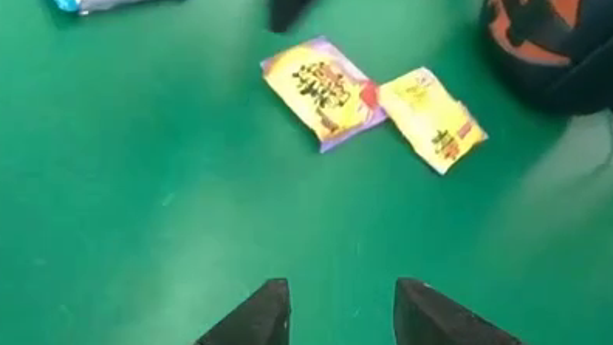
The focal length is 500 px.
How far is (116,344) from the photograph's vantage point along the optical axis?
223 millimetres

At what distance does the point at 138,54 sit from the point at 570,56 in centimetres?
31.4

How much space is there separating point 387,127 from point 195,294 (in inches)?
7.42

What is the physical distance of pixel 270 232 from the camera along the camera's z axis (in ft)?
0.934

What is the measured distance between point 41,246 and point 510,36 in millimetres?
379

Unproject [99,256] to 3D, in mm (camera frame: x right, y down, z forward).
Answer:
(-101, 41, 241)

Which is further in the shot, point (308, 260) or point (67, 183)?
point (308, 260)

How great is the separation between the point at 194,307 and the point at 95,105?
12.7 cm

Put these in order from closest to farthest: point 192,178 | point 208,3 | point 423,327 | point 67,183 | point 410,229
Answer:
point 423,327 → point 67,183 → point 192,178 → point 410,229 → point 208,3

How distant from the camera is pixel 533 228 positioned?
37.4 cm

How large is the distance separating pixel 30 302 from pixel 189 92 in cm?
15.2

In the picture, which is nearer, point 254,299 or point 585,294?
point 254,299

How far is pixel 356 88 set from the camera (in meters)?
0.364

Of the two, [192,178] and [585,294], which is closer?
[192,178]

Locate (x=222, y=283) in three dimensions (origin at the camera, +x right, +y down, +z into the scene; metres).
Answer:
(-0.044, 0.058, 0.258)

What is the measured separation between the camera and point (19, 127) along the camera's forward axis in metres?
0.259

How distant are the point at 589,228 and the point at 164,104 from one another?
13.32 inches

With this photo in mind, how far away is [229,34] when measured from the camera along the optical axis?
351 millimetres

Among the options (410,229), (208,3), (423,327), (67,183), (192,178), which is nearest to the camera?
(423,327)

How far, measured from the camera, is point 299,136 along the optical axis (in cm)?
32.9

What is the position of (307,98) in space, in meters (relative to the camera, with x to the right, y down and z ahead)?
(0.000, -0.049, 0.339)

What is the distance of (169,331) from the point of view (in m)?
0.235

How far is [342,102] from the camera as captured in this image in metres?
0.350
